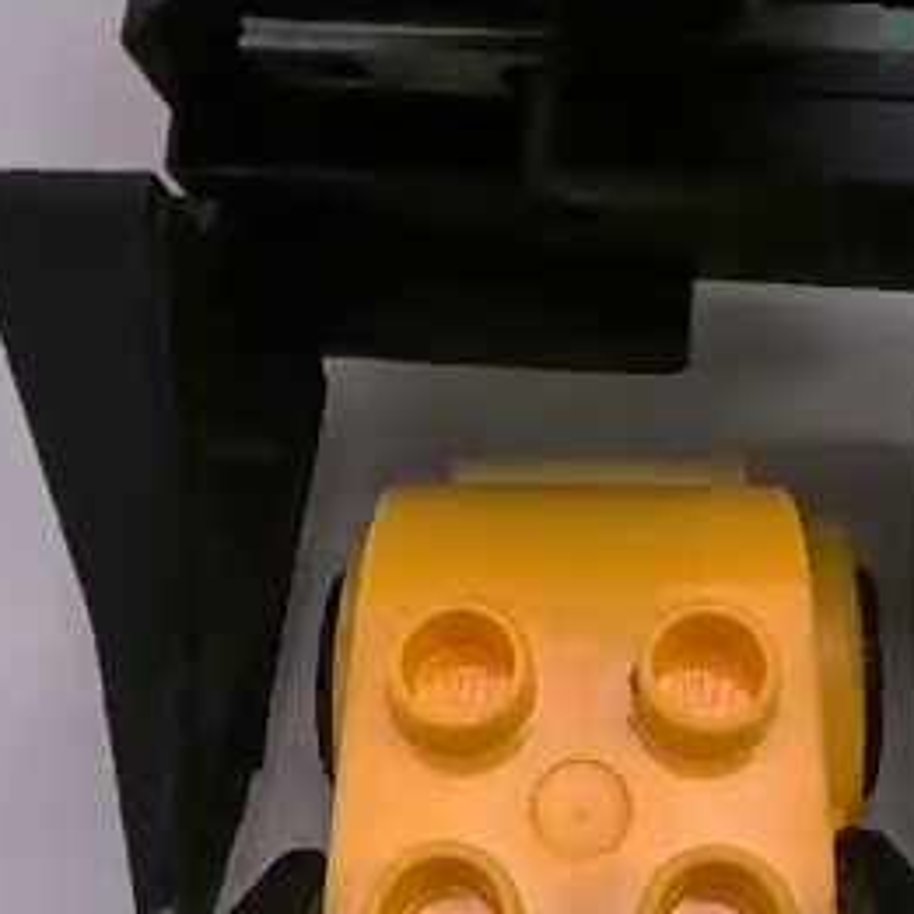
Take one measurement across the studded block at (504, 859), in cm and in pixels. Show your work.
Real span ≈ 3.2 cm
Opposite edges: (329, 856), (830, 866)
Span in the image = √((830 − 329)² + (866 − 856)²) = 501 px
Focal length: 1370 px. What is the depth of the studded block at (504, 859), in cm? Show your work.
Depth = focal length × real span ÷ span in the image = 1370 × 3.2 ÷ 501 = 8.8 cm
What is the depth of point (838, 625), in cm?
10.5
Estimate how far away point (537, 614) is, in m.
0.094
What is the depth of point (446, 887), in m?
0.085
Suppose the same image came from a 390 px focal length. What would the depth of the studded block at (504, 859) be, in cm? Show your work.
Depth = focal length × real span ÷ span in the image = 390 × 3.2 ÷ 501 = 2.5 cm
